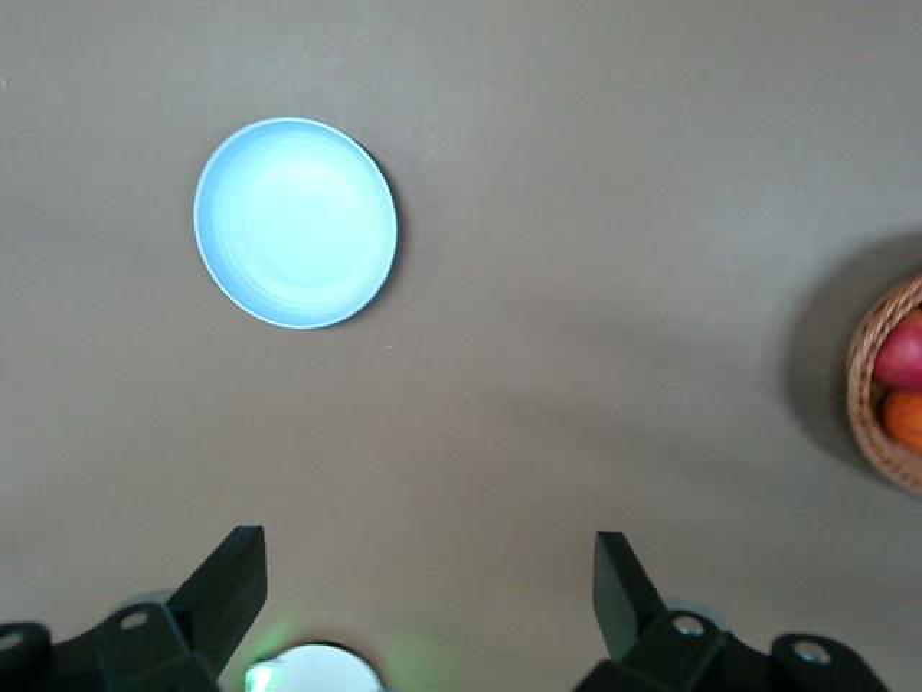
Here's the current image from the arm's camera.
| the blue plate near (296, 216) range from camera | 552 millimetres |
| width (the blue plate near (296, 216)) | 195 millimetres |
